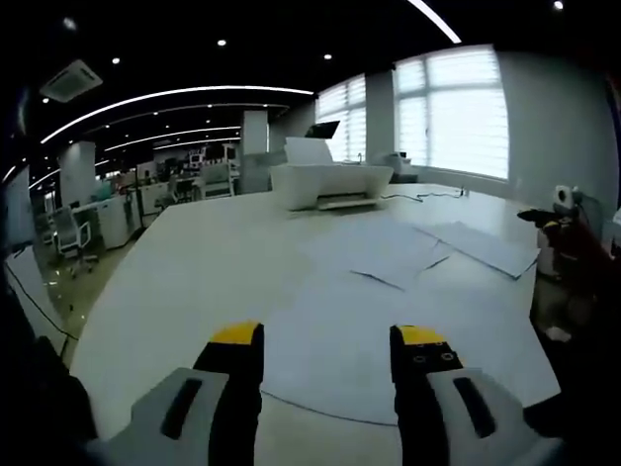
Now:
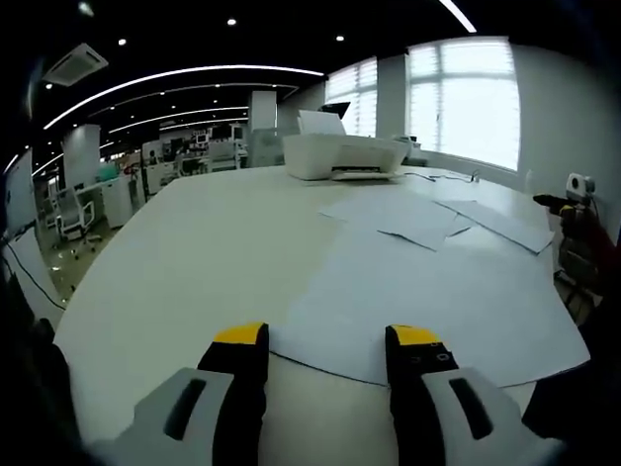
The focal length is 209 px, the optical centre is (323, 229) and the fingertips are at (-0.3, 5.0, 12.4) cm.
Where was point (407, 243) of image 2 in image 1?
[378, 283]
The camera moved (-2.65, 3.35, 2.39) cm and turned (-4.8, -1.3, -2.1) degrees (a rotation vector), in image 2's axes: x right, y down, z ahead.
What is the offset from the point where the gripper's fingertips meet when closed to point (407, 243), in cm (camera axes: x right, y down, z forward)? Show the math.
Match in image 1: (378, 283)
Lens distortion: small
Without the rotation = (378, 283) rotated by (4.8, 1.3, 2.1) degrees = (380, 267)
Disparity in x = 380 - 407 = -27 px
Pixels from centre = 380 - 323 = 57 px
Depth = (focal length · move right - pixels from centre · move ahead) / disparity = (209 · (-2.65) - 57 · 2.39) / (-27) = (-553.85 - 136.23) / (-27) = -690.08 / (-27) = 25.6 cm
Right of the camera ≈ 11.0 cm
Down from the camera ≈ 1.8 cm
Offset = (right, down, depth) - fingertips = (11.0, 1.8, 25.6) - (-0.3, 5.0, 12.4) = (11.3, -3.2, 13.2) cm
Is that point where the fingertips would close? no
